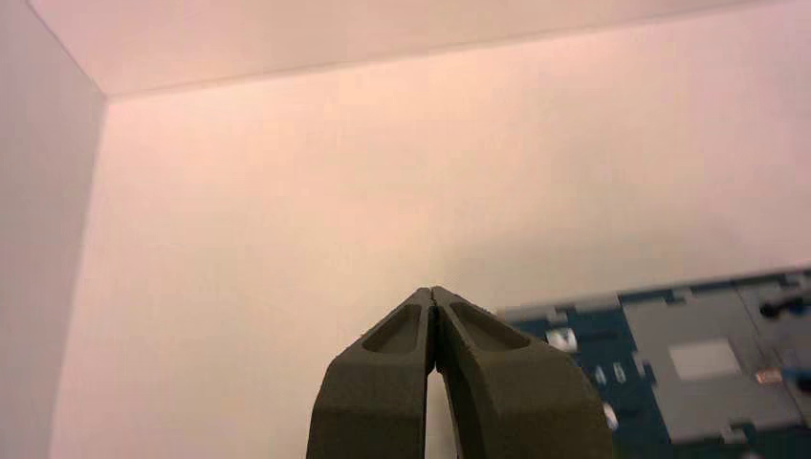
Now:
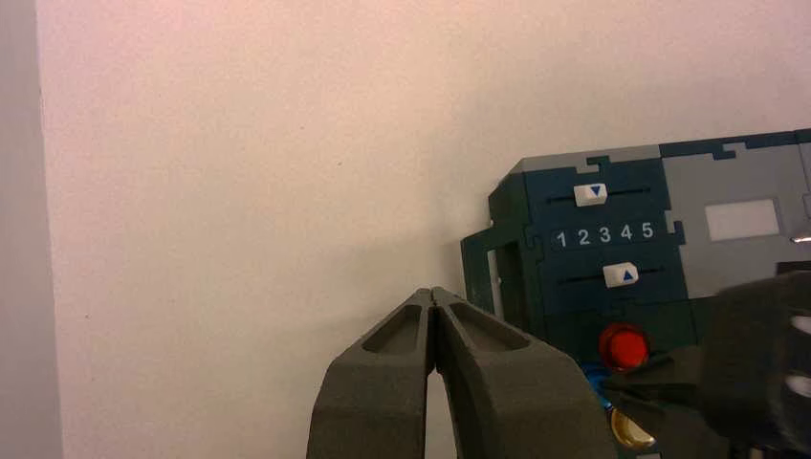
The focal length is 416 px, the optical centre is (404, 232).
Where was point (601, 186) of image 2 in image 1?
[569, 332]
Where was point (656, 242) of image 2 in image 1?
[629, 386]
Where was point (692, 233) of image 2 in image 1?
[662, 375]
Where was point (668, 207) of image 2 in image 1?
[634, 349]
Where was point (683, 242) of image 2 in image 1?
[655, 384]
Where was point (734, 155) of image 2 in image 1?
[683, 300]
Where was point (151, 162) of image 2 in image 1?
[165, 314]
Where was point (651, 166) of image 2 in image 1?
[613, 312]
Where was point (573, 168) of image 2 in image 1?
[544, 316]
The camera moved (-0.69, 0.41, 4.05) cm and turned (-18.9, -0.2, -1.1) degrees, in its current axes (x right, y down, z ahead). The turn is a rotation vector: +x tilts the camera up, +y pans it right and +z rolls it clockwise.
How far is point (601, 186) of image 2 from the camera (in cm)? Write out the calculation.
In image 1: (569, 332)
Lens distortion: small
With the camera's turn undone = (569, 332) rotated by (18.9, 0.2, 1.1) degrees = (566, 196)
Parallax in x = 566 - 601 = -35 px
Pixels from centre = 566 - 404 = 162 px
Depth = (focal length × move right - pixels from centre × move ahead) / parallax = (416 × (-0.69) - 162 × 4.05) / (-35) = (-287.04 - 656.1) / (-35) = -943.14 / (-35) = 26.9 cm
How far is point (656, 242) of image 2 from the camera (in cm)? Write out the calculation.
In image 1: (629, 386)
Lens distortion: small
With the camera's turn undone = (629, 386) rotated by (18.9, 0.2, 1.1) degrees = (615, 246)
Parallax in x = 615 - 656 = -41 px
Pixels from centre = 615 - 404 = 211 px
Depth = (focal length × move right - pixels from centre × move ahead) / parallax = (416 × (-0.69) - 211 × 4.05) / (-41) = (-287.04 - 854.55) / (-41) = -1141.59 / (-41) = 27.8 cm
